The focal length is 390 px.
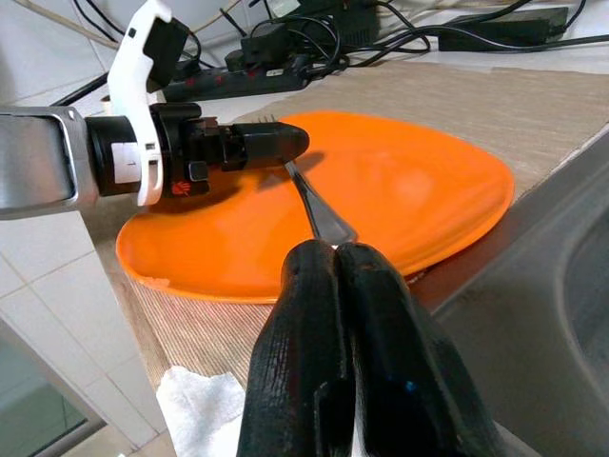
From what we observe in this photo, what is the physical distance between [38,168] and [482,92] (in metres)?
0.36

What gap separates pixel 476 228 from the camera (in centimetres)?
18.5

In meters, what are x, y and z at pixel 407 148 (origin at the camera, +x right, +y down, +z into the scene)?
(0.076, -0.058, 0.275)

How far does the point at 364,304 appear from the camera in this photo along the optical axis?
0.07 m

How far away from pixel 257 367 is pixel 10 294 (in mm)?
883

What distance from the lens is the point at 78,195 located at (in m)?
0.21

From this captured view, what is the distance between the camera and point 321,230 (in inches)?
8.96

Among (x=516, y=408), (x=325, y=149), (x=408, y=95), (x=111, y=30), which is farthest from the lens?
(x=111, y=30)

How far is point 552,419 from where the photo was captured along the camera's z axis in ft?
0.40

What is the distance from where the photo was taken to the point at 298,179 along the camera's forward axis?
276mm

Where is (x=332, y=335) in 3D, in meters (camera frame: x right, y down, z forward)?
(0.005, 0.018, 0.063)

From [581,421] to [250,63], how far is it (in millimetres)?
522

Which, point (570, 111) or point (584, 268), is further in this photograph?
point (570, 111)

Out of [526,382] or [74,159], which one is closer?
[526,382]

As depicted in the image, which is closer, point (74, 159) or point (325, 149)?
point (74, 159)

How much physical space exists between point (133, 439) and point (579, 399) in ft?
3.85

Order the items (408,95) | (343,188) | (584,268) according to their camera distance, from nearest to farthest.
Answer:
(584,268) → (343,188) → (408,95)

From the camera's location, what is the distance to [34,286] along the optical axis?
0.74m

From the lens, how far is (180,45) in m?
0.24

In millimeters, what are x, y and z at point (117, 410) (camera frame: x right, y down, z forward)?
(-478, 467, 953)

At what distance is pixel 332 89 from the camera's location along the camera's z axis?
0.47m

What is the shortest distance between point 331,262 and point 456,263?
4.72 inches
